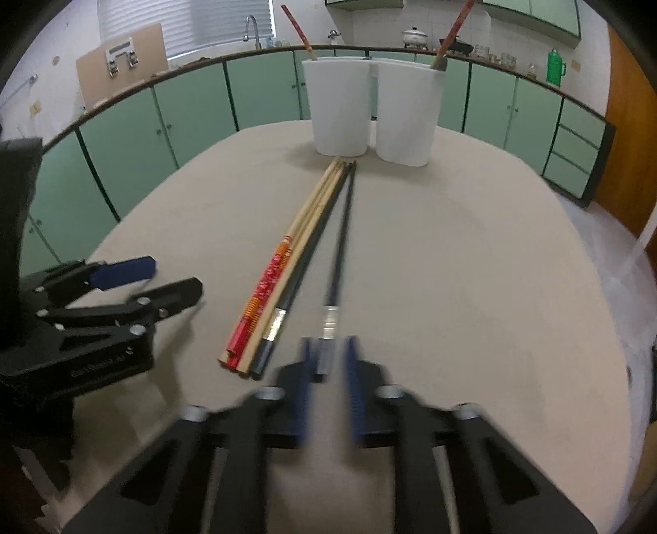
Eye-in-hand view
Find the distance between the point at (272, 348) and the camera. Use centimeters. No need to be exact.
13 cm from the camera.
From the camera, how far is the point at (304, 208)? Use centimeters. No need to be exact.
I'd estimate 20 cm.
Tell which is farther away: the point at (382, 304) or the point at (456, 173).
That's the point at (456, 173).
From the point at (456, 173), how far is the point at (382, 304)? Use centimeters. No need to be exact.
Close to 21 cm.
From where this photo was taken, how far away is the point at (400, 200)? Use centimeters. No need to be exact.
21 cm, roughly.
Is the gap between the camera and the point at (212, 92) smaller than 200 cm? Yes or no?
Yes.
